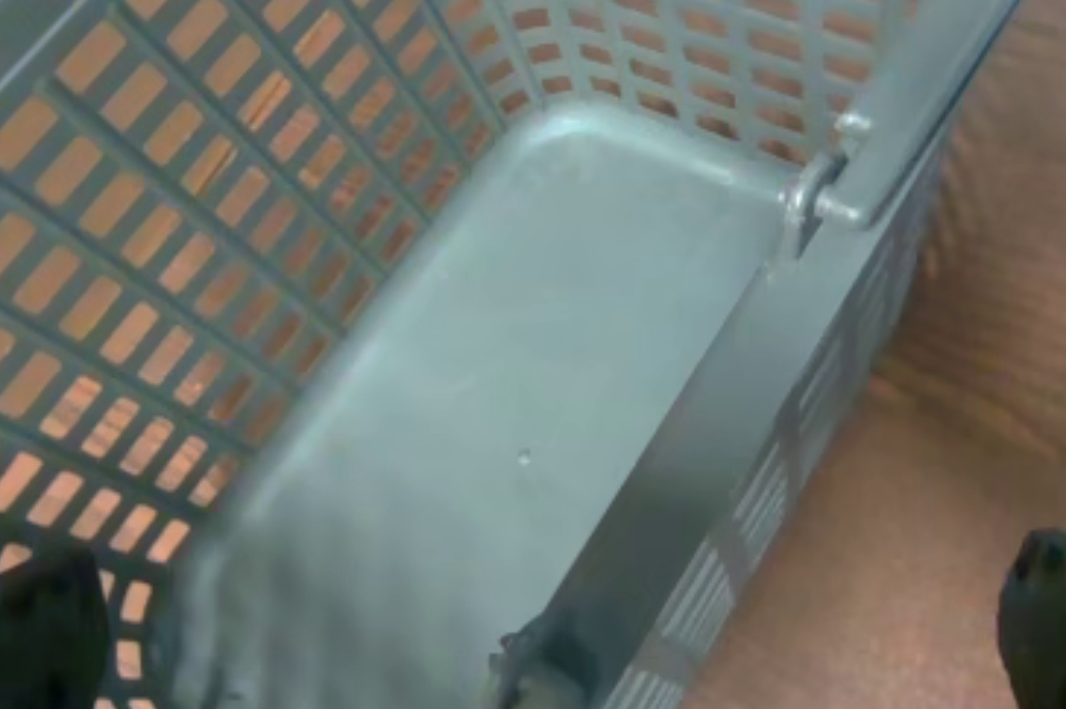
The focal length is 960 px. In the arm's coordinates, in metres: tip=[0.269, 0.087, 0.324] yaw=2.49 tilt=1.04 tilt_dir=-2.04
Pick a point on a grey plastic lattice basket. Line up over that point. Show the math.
Grey plastic lattice basket: pixel (329, 268)
Where the gripper would land: (655, 669)
Error right in the image: about -0.183 m
Error up in the image: about 0.206 m
Image right, in the arm's axes = (cos(yaw), sin(yaw)) = (cos(2.49), sin(2.49)) = (-0.795, 0.606)
Image up, in the arm's axes = (-sin(yaw), cos(yaw)) = (-0.606, -0.795)
Move = error right * image right + error up * image up = -0.183 * (-0.795, 0.606) + 0.206 * (-0.606, -0.795) = (0.021, -0.275) m
Target = tip + move = (0.269, 0.087) + (0.021, -0.275) = (0.290, -0.188) m
Length of the move = sqrt(0.021^2 + (-0.275)^2) = 0.276 m
Lined up to begin with (within 0.02 m)? 0.276 >= 0.02, so no
